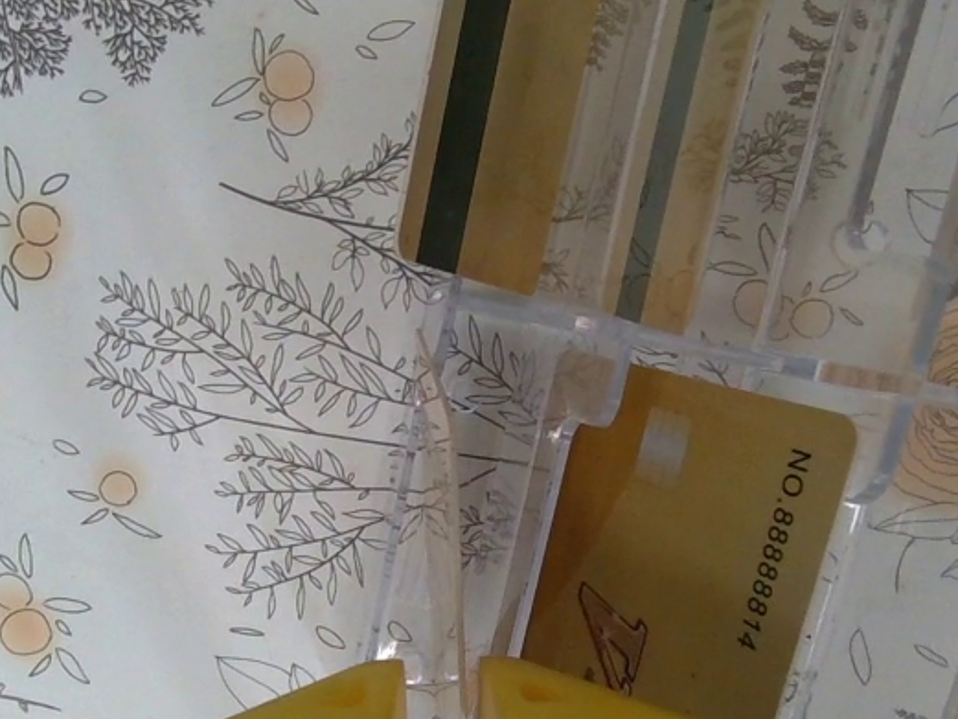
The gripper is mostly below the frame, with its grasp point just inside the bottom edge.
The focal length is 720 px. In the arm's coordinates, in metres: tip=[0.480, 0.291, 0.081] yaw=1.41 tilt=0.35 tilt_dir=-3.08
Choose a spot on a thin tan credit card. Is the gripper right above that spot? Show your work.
Thin tan credit card: at (699, 502)
Going straight down, the gripper lands at: (461, 557)
Error right in the image: about 0.034 m
Error up in the image: about 0.024 m
Image right, in the arm's axes = (cos(yaw), sin(yaw)) = (cos(1.41), sin(1.41)) = (0.160, 0.987)
Image up, in the arm's axes = (-sin(yaw), cos(yaw)) = (-0.987, 0.160)
Move = error right * image right + error up * image up = 0.034 * (0.160, 0.987) + 0.024 * (-0.987, 0.160) = (-0.018, 0.037) m
New position = tip + move = (0.480, 0.291) + (-0.018, 0.037) = (0.462, 0.328) m
Length of the move = sqrt((-0.018)^2 + 0.037^2) = 0.041 m
Lined up (within 0.02 m)? 0.041 >= 0.02, so no
